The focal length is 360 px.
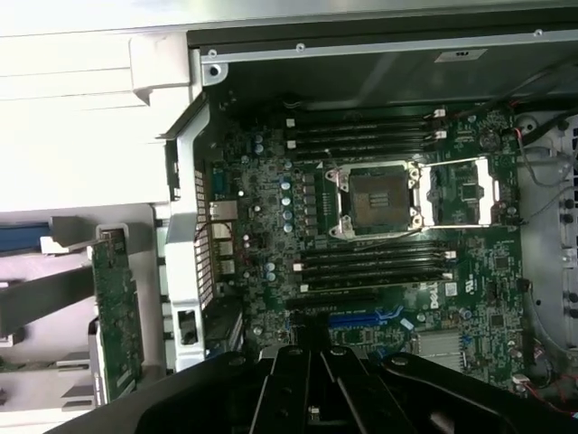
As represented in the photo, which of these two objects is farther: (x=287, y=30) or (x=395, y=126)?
(x=395, y=126)

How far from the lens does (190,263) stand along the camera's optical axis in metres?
0.20

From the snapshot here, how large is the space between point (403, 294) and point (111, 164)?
1.076 feet

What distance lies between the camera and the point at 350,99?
13.08 inches

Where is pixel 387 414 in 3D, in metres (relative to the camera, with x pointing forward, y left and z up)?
(0.074, -0.021, -0.041)

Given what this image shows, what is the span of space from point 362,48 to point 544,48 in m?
0.12

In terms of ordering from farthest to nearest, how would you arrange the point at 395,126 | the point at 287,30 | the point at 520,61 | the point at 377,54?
the point at 395,126, the point at 520,61, the point at 377,54, the point at 287,30

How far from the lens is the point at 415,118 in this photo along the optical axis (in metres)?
0.35

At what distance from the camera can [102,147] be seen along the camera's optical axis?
36.8cm

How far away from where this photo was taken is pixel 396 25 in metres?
0.20

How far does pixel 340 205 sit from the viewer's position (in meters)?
0.35

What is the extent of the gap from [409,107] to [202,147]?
209mm

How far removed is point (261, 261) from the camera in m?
0.35

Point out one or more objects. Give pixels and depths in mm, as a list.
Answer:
- gpu (118,313): 315 mm
- CPU socket (379,199): 352 mm

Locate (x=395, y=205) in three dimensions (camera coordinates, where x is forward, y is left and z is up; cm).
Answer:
(35.2, -10.6, 1.6)

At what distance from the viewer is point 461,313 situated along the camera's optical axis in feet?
1.17

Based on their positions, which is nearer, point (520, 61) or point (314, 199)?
point (520, 61)

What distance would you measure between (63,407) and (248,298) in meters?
0.21
